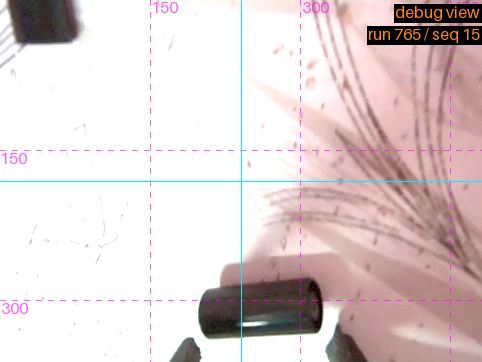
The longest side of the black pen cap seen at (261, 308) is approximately 1.4 in.
